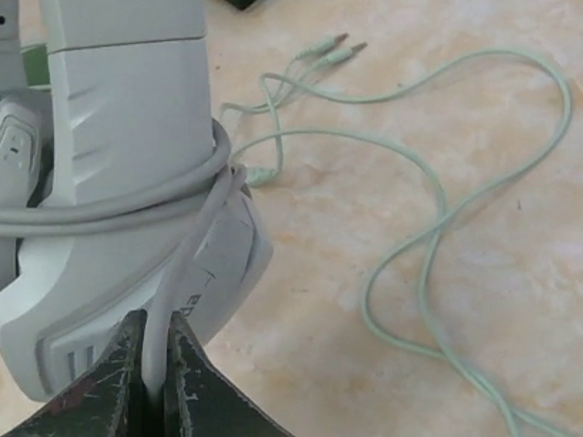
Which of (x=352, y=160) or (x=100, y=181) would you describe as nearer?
(x=100, y=181)

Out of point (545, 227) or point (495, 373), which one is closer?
point (495, 373)

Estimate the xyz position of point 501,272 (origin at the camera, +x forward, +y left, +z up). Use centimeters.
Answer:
(39.8, -12.3, -3.3)

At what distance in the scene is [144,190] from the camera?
0.154 metres

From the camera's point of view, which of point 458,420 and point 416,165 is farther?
point 416,165

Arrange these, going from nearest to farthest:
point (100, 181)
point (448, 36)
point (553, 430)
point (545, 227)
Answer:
point (100, 181), point (553, 430), point (545, 227), point (448, 36)

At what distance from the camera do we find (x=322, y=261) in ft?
1.400

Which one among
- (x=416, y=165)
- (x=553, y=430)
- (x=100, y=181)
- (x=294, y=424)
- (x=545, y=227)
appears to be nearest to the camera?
(x=100, y=181)

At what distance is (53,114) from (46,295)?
48 mm

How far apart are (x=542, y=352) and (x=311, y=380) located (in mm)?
129

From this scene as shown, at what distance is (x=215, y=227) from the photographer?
0.591ft

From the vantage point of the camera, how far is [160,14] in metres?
0.145

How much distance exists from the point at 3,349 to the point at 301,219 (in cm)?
29.7

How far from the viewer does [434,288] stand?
40.2cm

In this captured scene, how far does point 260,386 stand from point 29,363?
0.788ft

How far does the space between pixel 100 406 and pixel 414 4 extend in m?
0.497

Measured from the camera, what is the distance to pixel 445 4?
20.27 inches

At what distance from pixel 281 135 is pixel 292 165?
3.1 cm

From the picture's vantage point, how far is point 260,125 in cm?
49.8

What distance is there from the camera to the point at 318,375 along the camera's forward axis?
0.388 metres

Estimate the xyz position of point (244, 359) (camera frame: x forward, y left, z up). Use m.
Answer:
(0.402, 0.032, -0.092)

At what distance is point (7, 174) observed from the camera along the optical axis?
0.153 meters

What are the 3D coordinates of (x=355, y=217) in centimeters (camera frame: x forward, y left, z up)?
(43.7, -4.1, 0.1)
